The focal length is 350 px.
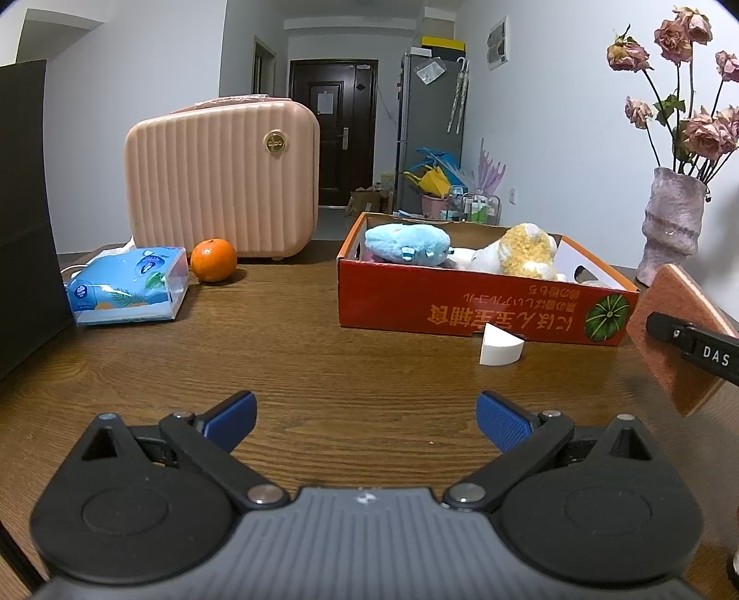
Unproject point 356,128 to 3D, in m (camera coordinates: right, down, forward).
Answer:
(-0.147, -2.442, 4.216)

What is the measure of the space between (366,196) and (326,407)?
161.95 inches

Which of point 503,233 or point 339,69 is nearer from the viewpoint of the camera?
point 503,233

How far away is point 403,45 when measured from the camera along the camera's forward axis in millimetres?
3611

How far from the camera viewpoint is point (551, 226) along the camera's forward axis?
134.7 centimetres

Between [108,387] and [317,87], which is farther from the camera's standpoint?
[317,87]

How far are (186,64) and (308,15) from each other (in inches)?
89.79

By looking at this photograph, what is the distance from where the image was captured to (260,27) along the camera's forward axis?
8.368ft

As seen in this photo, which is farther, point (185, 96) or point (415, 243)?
point (185, 96)

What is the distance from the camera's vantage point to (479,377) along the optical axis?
278 millimetres

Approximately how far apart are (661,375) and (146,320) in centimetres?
48.2

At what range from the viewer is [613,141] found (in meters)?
0.85

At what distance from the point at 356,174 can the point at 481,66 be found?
2.66m

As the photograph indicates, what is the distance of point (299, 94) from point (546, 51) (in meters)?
3.72

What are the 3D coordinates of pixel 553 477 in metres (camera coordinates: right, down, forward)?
(0.039, 0.035, 0.059)

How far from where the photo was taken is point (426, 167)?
8.525ft

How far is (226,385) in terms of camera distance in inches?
9.95

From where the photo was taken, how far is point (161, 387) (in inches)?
9.49

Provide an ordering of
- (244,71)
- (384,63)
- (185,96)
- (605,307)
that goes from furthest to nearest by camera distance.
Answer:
1. (384,63)
2. (244,71)
3. (185,96)
4. (605,307)

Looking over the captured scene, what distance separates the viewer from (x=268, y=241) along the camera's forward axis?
0.47 metres

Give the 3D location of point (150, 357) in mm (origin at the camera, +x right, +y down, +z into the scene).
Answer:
(-201, 45, 273)

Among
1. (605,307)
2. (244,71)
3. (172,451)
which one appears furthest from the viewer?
(244,71)

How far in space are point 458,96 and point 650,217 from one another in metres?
2.63
